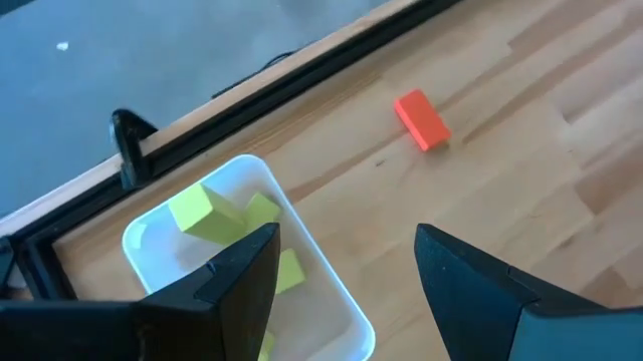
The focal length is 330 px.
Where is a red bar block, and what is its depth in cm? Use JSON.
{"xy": [416, 111], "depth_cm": 33.5}
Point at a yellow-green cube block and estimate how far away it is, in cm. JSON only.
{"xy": [208, 219], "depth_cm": 25.2}
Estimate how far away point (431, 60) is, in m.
0.362
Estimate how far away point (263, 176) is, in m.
0.331
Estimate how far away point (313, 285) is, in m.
0.313
